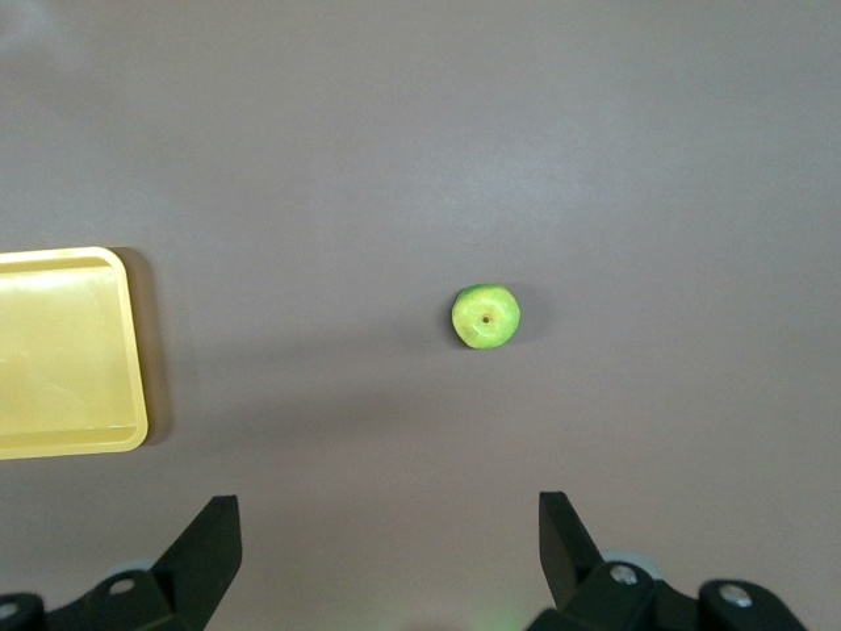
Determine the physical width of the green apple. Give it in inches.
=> Roughly 3.1in
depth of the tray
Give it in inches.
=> Roughly 26.4in
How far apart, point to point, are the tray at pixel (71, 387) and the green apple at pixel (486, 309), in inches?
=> Roughly 21.9in
